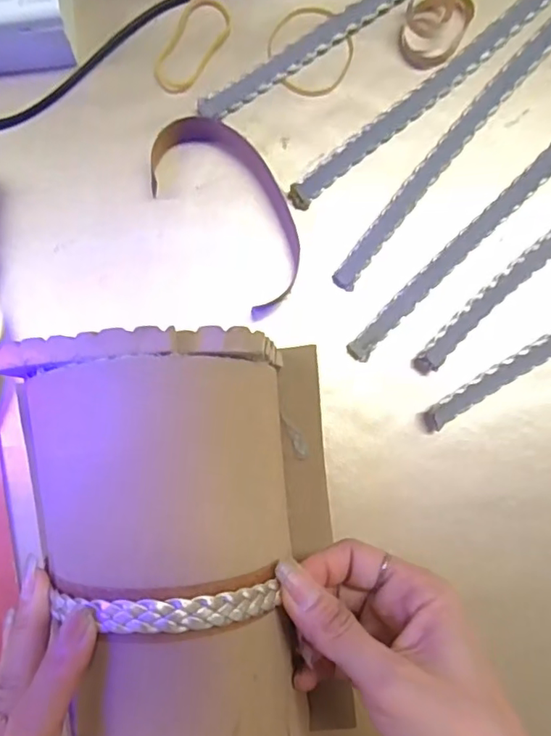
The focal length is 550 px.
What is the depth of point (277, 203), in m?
0.291
